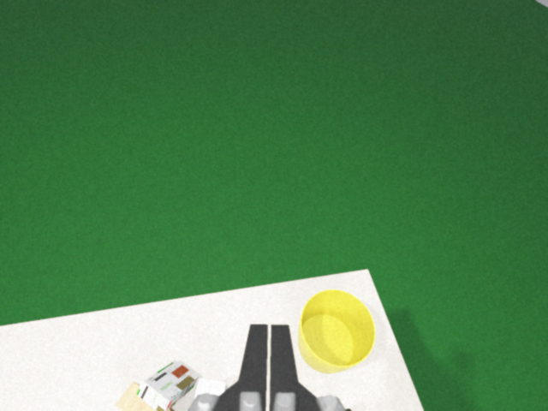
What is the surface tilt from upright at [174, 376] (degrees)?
34

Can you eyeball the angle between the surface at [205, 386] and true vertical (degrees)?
90

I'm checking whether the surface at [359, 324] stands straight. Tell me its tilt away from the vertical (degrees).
4

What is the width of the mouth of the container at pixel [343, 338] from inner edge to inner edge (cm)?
9.8

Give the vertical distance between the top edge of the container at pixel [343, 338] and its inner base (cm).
9.0

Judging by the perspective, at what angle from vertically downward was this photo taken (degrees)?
37

